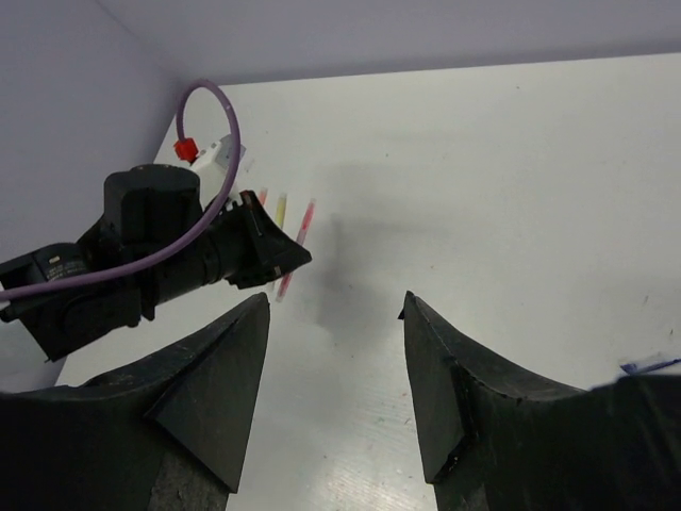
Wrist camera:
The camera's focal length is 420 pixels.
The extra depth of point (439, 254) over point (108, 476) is forty-five centimetres.
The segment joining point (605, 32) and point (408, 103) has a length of twenty-five centimetres.
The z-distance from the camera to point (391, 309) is fifty-one centimetres.
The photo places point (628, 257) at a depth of forty-two centimetres.
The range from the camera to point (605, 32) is forty-nine centimetres.
